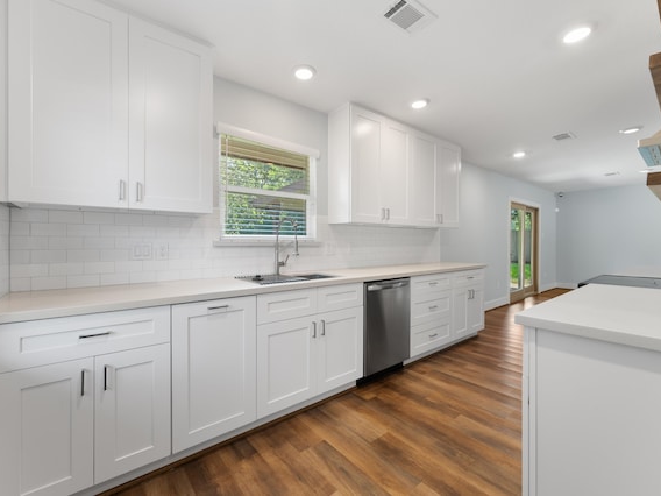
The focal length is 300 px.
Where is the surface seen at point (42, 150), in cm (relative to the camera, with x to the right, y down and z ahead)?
(-146, -49, 151)

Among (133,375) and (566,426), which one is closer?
(566,426)

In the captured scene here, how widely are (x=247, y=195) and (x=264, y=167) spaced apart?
311 mm

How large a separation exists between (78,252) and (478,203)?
5374 millimetres

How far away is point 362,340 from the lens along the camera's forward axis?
100 inches

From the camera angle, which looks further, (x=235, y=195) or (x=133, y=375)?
(x=235, y=195)

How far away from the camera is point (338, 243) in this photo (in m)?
3.21

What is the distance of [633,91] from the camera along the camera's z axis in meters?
2.64

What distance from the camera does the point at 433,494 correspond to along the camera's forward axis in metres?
1.49

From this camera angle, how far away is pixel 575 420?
37.7 inches

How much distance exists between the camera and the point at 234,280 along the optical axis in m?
2.29

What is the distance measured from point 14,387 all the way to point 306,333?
1.48 m

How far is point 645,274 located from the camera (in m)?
2.59

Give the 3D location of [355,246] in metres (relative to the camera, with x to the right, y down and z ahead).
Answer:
(0.28, -0.02, 3.38)

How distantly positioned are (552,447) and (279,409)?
1.55 metres

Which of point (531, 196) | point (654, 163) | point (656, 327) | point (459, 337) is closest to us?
point (656, 327)

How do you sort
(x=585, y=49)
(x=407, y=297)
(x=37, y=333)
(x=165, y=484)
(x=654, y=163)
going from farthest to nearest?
(x=407, y=297) → (x=585, y=49) → (x=165, y=484) → (x=37, y=333) → (x=654, y=163)

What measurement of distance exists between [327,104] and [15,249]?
2533 mm

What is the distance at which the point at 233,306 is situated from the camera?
1.82m

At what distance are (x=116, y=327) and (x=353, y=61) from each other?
227cm

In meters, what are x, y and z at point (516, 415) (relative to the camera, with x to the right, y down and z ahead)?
(1.33, 1.20, 2.17)

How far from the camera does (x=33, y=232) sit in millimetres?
1700
